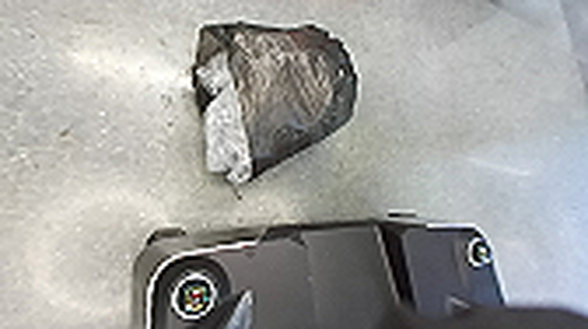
The black trash bag less wide than 14 centimeters? nope
Along the viewing direction, how far away is the black trash bag? Roughly is fine. Tell me briefly. Estimated at 59 centimeters.
